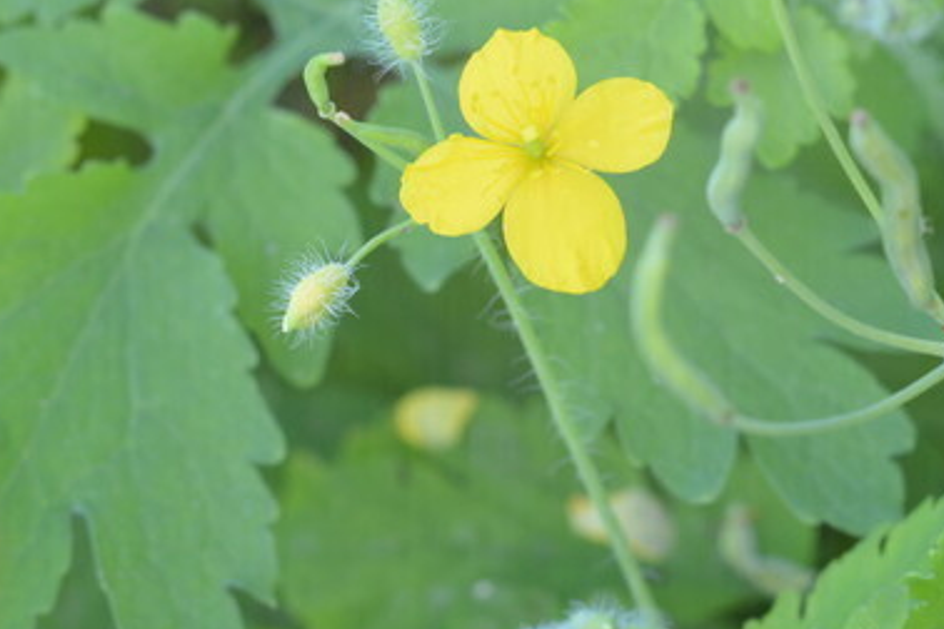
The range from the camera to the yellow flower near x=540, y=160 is 26.5 cm.
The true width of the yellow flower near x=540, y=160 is 2.1 cm.
